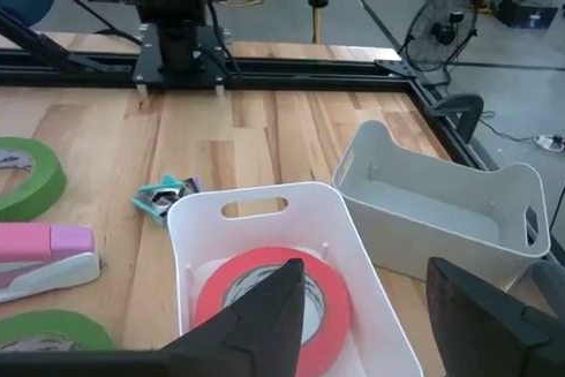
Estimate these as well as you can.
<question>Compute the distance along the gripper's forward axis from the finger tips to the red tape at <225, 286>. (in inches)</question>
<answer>6.4in.</answer>
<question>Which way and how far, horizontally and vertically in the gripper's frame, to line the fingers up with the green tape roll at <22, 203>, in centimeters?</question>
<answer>Left by 29.7cm / down by 5.8cm.</answer>
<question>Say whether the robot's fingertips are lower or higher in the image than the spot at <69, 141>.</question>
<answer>Lower.</answer>
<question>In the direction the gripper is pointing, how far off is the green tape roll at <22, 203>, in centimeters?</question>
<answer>22.4cm.</answer>
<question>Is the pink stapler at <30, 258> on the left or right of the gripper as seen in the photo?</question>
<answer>Left.</answer>
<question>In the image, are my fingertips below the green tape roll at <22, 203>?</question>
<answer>Yes.</answer>
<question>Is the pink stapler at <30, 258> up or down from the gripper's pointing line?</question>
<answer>Down.</answer>
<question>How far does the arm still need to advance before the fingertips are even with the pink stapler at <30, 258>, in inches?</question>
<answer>5.9in.</answer>
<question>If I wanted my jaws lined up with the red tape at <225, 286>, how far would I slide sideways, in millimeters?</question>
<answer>Left by 98mm.</answer>
